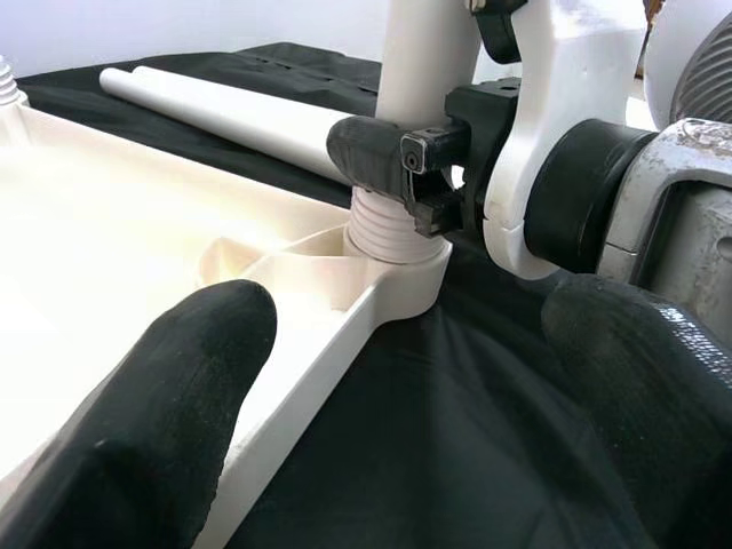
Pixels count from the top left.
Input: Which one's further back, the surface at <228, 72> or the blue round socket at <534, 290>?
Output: I don't see any blue round socket in this image.
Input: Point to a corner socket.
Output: <395, 269>
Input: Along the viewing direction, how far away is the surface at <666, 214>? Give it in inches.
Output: Roughly 4.2 in from the viewpoint.
